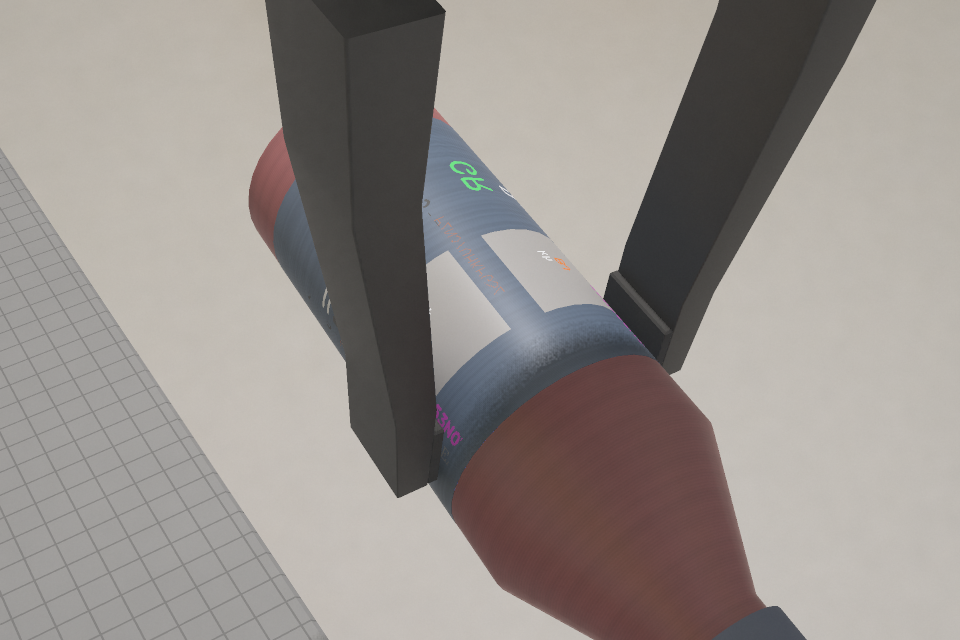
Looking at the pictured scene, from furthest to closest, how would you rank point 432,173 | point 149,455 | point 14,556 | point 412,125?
point 149,455 → point 14,556 → point 432,173 → point 412,125

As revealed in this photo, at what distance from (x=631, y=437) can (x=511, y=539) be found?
0.032m

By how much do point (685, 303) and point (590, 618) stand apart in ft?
0.238

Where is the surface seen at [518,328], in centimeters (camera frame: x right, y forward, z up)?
(0.8, 25.4, -0.2)

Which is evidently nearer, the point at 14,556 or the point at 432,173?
the point at 432,173

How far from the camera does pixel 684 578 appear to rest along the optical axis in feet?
0.765

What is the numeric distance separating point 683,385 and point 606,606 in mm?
1685

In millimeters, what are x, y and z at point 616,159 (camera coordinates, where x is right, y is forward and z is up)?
(271, 2384, 319)

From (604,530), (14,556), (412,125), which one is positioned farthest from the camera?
(14,556)

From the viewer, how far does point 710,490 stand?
0.798 feet

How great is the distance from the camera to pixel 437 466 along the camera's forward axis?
256 millimetres

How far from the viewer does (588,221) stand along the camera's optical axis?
222.8 centimetres

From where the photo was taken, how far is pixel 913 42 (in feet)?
8.965

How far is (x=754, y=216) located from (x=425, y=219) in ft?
0.240

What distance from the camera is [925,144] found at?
7.912 feet

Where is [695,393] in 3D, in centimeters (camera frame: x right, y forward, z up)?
(33.8, 188.1, -11.5)

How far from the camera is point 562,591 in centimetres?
24.1

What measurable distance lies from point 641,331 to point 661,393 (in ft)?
0.108

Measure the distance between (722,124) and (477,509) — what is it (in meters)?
0.094

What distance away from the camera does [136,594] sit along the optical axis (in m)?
0.452

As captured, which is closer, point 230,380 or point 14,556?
point 14,556

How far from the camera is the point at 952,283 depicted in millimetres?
2078
